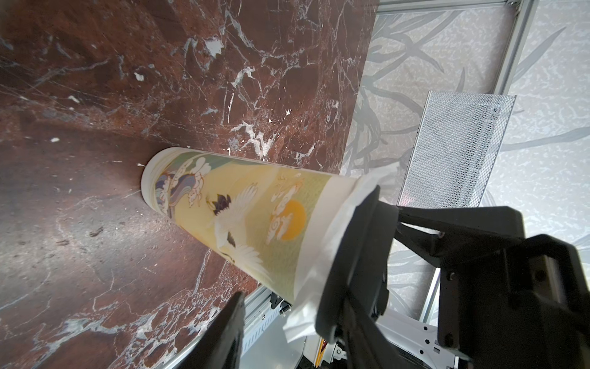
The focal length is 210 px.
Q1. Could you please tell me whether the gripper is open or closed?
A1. The gripper looks partly open, with its black fingers apart around the end of the decorated object.

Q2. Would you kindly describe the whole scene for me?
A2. A black gripper is at a pale yellow, cup-like object decorated with a flying crane and an orange sun, with white material around the end nearest the gripper. Behind it is a reddish-brown, marble-like surface with pale veins. To the right are a pale grey area with a leaf pattern, a white perforated panel and some metal framing.

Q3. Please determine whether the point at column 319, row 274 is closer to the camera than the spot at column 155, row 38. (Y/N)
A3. Y

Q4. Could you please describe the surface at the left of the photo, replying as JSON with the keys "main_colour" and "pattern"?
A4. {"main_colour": "reddish brown", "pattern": "marble-like, with pale veins and specks"}

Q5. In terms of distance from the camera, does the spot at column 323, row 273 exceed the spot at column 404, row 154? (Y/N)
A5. N

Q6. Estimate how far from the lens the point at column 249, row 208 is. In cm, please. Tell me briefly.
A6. About 10.7 cm.

